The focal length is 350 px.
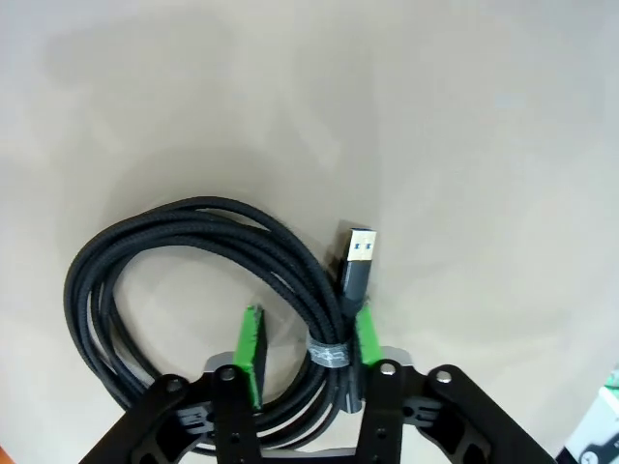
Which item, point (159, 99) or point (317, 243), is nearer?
point (159, 99)

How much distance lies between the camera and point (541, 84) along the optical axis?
0.376 ft

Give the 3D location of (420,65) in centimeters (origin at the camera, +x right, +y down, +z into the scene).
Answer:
(4.0, -6.2, 11.3)

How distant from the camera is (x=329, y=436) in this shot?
0.610ft

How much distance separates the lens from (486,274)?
14.7 cm

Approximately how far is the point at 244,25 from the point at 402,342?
0.497 ft

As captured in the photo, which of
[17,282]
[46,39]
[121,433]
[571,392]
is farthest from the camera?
[571,392]

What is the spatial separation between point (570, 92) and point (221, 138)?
15.0 cm

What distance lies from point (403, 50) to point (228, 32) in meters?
0.062

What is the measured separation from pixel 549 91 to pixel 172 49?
0.498 feet

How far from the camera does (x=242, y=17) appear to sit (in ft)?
0.341

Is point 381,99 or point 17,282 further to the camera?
point 17,282

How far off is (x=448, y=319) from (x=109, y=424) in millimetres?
217

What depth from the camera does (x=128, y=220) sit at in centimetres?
11.8

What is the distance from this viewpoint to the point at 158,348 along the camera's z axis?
156mm

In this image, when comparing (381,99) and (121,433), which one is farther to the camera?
(381,99)

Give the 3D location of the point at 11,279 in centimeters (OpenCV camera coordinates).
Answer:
(-16.1, 2.3, 13.9)

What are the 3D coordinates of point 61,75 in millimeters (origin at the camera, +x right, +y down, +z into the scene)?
(-100, -65, 105)

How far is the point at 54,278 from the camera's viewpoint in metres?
0.140

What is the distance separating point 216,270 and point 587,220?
18.2 centimetres

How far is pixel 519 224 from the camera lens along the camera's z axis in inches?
5.46

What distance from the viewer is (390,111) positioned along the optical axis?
119mm

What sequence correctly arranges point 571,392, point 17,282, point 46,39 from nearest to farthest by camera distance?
point 46,39
point 17,282
point 571,392
